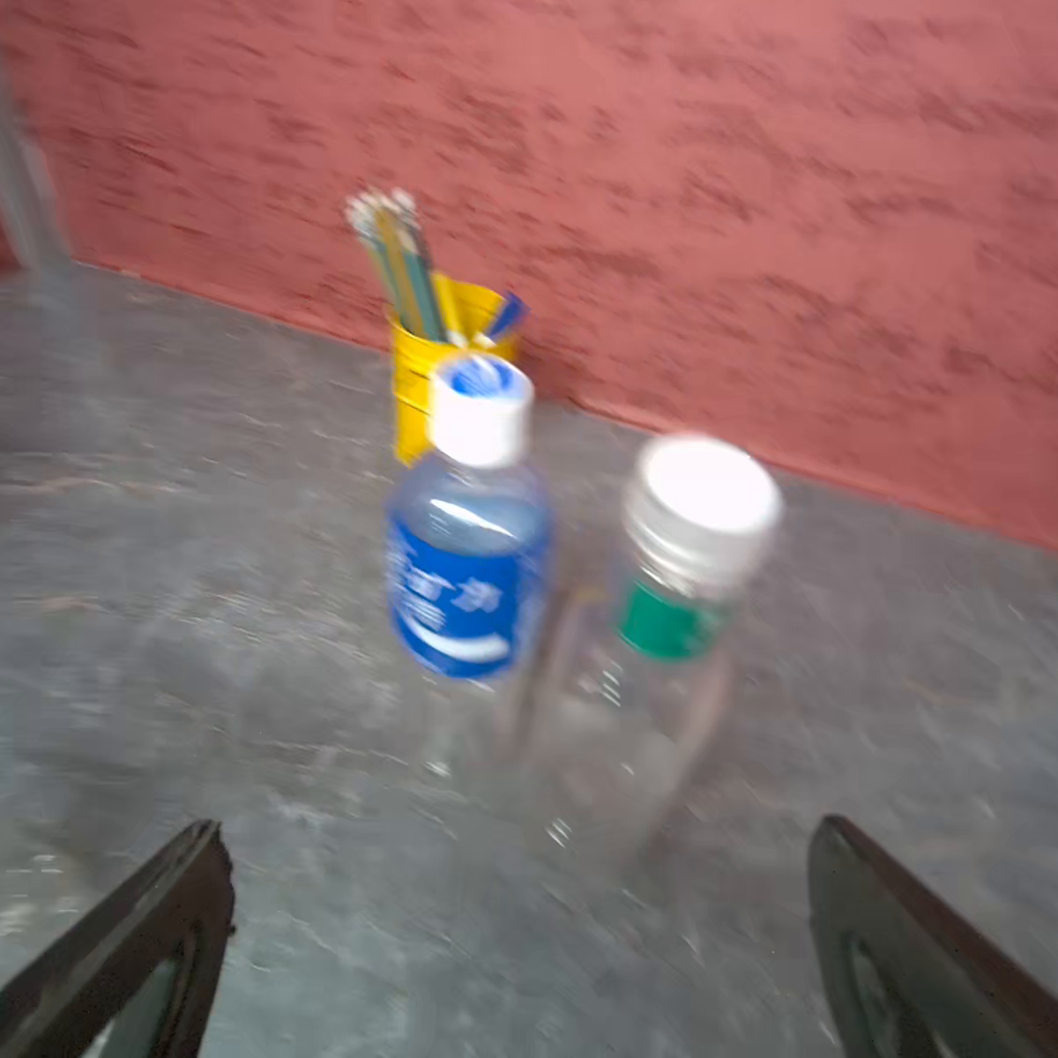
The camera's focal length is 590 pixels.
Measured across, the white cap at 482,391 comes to 3.1 centimetres.
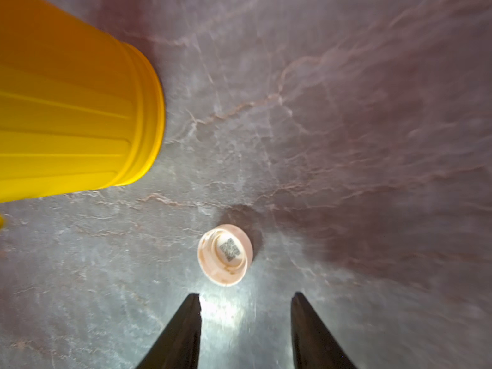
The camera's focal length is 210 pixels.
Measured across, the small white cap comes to 3.5 centimetres.
